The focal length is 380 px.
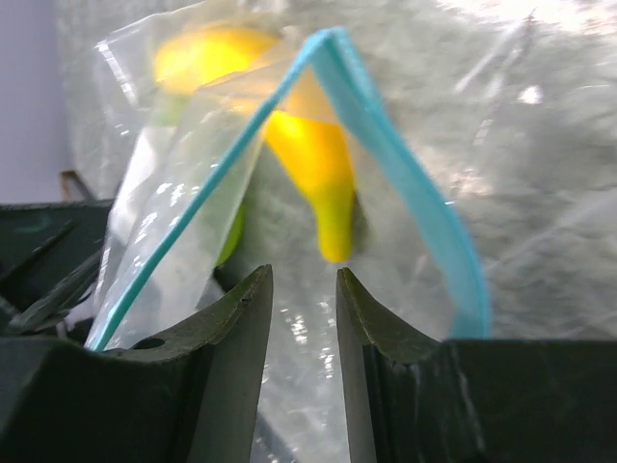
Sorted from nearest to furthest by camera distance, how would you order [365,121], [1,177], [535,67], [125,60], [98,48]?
[535,67], [365,121], [125,60], [98,48], [1,177]

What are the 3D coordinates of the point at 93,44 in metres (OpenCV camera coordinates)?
(-0.211, -0.175, 0.355)

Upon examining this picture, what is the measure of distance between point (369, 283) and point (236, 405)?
9.3 centimetres

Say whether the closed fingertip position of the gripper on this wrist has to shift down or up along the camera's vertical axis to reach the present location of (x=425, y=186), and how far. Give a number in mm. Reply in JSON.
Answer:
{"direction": "up", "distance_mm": 34}

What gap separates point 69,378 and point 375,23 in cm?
14.7

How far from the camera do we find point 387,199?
0.155 meters

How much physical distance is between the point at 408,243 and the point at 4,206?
0.201 metres

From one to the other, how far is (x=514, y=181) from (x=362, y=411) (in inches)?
3.49

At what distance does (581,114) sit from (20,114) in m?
0.588

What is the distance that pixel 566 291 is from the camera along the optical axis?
0.115 metres

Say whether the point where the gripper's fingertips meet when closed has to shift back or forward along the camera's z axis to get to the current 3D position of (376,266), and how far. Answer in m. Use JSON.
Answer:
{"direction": "forward", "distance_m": 0.019}

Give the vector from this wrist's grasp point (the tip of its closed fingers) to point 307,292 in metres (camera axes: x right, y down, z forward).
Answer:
(0.000, 0.016, 0.057)

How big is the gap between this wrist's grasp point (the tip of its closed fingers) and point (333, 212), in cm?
2.9

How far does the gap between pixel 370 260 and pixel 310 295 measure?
0.163 feet

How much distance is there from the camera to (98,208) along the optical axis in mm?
204

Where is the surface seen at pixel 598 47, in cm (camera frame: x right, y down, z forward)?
(7.3, -4.7, 9.7)

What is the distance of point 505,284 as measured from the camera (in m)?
0.128

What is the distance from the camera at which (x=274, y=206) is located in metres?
0.211

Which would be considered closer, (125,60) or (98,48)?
(125,60)

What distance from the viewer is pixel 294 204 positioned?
19.8 centimetres

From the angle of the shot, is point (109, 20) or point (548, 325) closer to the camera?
point (548, 325)

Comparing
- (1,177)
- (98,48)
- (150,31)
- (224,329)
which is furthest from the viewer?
(1,177)

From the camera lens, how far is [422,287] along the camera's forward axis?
153 mm

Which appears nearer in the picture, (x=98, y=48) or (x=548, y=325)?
(x=548, y=325)

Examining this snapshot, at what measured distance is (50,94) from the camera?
0.480m

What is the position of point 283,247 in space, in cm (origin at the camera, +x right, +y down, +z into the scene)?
(-1.8, 1.0, 21.2)

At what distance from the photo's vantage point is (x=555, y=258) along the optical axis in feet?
0.378
